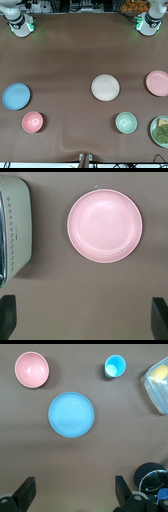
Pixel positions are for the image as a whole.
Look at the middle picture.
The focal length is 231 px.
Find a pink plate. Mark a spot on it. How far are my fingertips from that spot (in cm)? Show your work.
Where the fingertips would meet: at (84, 309), depth ≈ 16.4 cm
Pink plate: at (104, 226), depth ≈ 63.0 cm
Ahead = object depth − fingertip depth = 63.0 − 16.4 = 46.6 cm
Right of the fingertips ≈ 2.6 cm
Down from the fingertips ≈ -5.2 cm
Distance = √(ahead² + right² + down²) = √(46.6² + 2.6² + (-5.2)²) = 47.0 cm
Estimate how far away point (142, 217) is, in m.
0.62
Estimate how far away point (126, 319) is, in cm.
67.8
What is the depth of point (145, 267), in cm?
64.6
